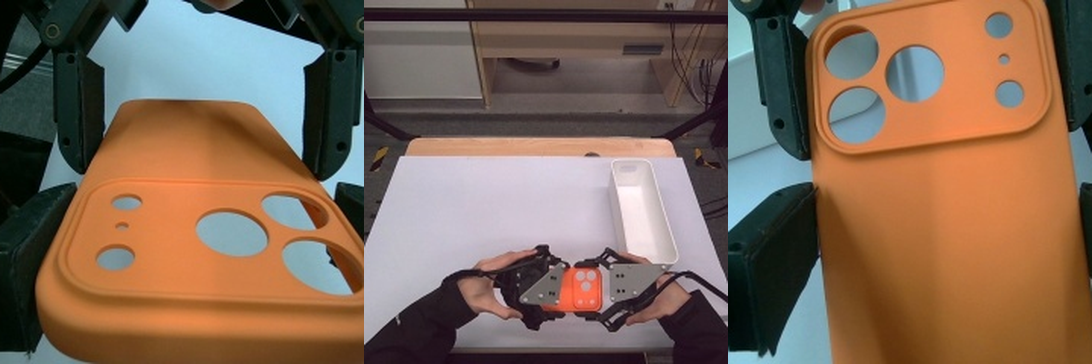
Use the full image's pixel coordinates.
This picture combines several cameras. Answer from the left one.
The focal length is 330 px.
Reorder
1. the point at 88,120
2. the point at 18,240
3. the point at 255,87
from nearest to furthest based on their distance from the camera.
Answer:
1. the point at 18,240
2. the point at 88,120
3. the point at 255,87

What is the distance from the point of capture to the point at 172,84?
1.135 feet

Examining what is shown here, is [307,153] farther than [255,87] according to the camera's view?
No

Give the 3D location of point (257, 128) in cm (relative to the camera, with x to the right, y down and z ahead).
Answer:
(3.1, -2.3, 13.8)

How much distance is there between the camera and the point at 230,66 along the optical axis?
1.350 feet

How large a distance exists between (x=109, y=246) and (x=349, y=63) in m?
0.09

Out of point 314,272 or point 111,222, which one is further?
point 314,272

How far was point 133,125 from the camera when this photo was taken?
0.13 metres

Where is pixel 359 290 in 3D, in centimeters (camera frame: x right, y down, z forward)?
(3.3, 2.0, 6.1)

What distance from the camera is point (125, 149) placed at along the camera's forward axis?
10.4cm

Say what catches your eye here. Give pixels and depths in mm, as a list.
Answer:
- case [212,250]: 66 mm

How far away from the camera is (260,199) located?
0.270ft

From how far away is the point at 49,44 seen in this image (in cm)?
10.5

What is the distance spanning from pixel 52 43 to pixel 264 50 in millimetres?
427

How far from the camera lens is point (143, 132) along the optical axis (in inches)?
4.79

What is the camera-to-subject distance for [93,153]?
117 mm

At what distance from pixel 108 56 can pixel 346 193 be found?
0.32 meters

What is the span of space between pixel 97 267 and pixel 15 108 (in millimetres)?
1244
